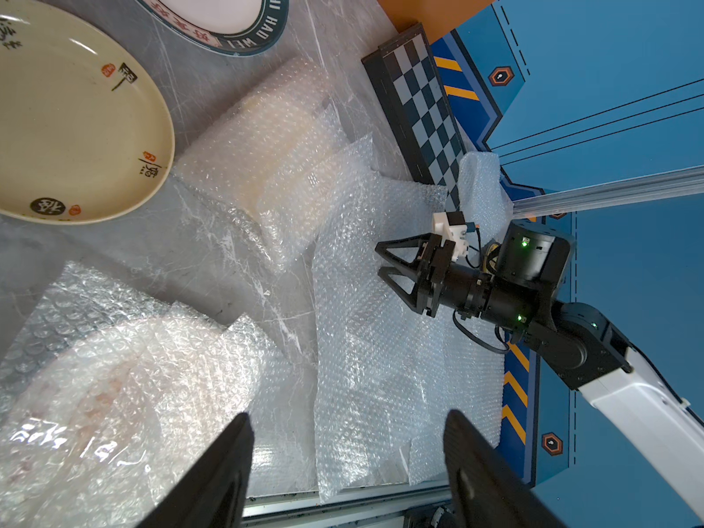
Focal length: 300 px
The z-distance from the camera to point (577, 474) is 66.3 centimeters.
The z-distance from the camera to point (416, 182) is 54.3 centimeters.
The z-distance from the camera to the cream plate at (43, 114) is 21.8 centimeters.
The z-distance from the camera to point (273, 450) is 33.6 centimeters.
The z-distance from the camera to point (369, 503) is 44.1 centimeters.
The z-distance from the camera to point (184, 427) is 24.8 centimeters.
